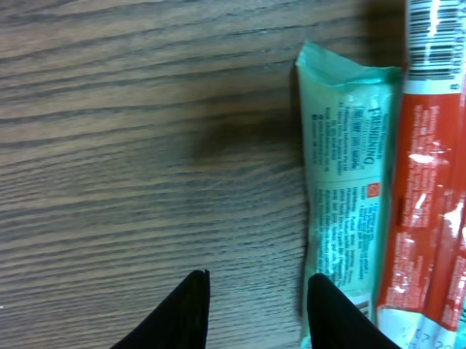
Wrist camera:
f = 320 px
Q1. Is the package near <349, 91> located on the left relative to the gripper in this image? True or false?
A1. False.

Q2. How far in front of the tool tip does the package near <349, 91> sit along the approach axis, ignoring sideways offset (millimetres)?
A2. Around 31 mm to go.

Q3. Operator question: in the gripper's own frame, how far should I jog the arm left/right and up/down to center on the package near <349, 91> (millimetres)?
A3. Go 28 mm to the right and 53 mm up.

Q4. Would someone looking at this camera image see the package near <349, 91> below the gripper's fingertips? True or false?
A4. False.

